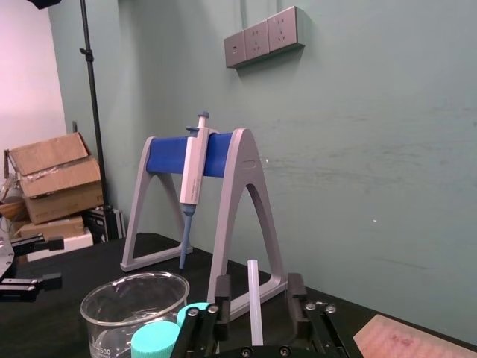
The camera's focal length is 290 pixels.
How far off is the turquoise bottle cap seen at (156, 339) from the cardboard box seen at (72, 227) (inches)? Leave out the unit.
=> 67.1
